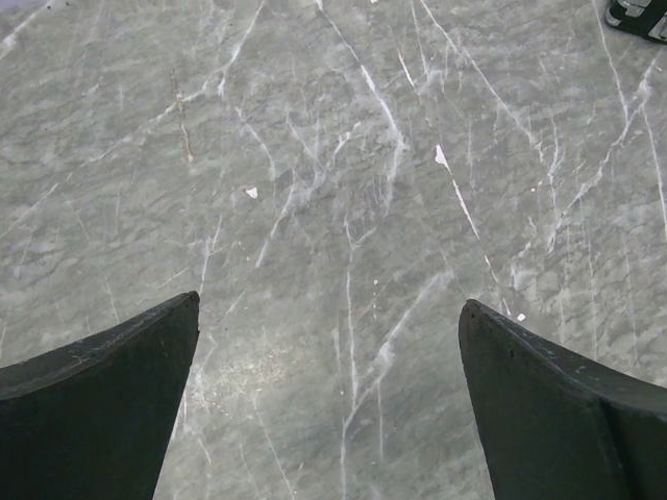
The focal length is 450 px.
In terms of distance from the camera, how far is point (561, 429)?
8.0cm

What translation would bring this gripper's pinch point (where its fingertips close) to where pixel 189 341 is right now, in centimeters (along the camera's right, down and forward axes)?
(-4.3, 1.0, -0.8)

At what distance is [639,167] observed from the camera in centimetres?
42.3

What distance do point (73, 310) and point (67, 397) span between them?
1.122 ft

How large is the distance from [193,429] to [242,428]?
38 millimetres

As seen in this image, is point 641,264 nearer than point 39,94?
Yes

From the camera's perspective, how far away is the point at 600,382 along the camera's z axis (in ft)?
0.260

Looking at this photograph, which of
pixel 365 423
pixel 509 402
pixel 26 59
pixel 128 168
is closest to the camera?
pixel 509 402

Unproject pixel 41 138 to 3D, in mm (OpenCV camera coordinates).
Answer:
(-270, -104, 421)

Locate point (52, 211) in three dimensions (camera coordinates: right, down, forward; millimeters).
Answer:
(-247, -33, 400)

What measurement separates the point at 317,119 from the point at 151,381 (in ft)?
1.172

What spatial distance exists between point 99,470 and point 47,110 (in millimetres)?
443

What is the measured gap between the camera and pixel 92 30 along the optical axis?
0.457 m

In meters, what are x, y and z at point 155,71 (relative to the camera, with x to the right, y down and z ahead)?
(-0.174, -0.175, 0.444)

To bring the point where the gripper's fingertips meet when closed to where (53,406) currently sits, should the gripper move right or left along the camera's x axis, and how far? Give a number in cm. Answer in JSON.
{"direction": "left", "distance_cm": 4.5}

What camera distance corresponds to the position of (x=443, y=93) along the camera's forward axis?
1.454ft

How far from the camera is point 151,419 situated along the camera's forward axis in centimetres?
11.4

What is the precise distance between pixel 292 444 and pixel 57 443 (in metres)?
0.296

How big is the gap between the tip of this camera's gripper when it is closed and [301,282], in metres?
0.238

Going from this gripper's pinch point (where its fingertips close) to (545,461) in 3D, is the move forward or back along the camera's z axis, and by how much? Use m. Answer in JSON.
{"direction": "back", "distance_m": 0.064}

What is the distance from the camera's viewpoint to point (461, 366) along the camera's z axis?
0.367 metres

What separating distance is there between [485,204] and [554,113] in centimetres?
12.8

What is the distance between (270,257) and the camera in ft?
1.283

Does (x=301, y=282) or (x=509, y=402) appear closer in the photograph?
(x=509, y=402)

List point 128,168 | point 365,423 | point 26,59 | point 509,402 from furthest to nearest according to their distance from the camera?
point 26,59 > point 128,168 > point 365,423 > point 509,402

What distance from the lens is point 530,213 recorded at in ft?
1.337

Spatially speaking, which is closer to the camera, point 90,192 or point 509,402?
point 509,402
